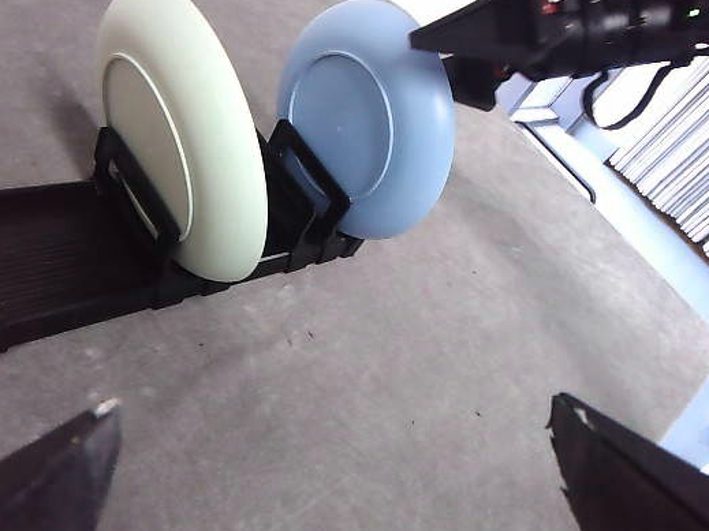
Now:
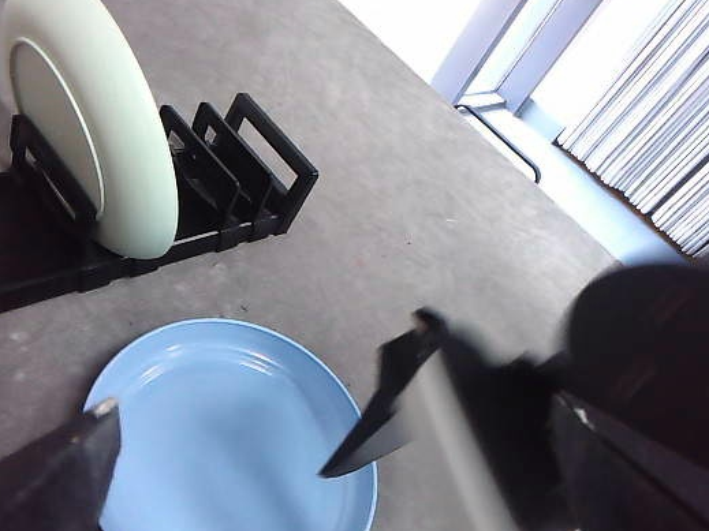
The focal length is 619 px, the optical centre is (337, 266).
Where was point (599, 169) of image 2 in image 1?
[651, 194]
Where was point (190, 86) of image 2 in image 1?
[264, 98]
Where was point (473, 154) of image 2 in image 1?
[539, 180]
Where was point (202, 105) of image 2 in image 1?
[281, 123]
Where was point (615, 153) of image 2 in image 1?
[668, 179]
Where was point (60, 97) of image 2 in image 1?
[157, 117]
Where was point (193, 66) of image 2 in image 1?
[266, 76]
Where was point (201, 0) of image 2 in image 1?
[275, 9]
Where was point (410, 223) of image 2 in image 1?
[476, 250]
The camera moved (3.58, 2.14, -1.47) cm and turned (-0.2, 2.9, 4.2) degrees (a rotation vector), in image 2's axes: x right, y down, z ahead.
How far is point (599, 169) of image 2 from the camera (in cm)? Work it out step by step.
In image 1: (651, 194)
Lens distortion: small
With the camera's turn undone = (651, 194) rotated by (0.2, -2.9, -4.2) degrees = (607, 172)
Disparity in x = 607 - 599 = 8 px, too small to triangulate
Depth ≈ 359.8 cm
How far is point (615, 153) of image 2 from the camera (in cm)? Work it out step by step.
In image 1: (668, 179)
Lens distortion: small
With the camera's turn undone = (668, 179) rotated by (0.2, -2.9, -4.2) degrees = (622, 157)
Disparity in x = 622 - 615 = 7 px, too small to triangulate
Depth ≈ 351.2 cm
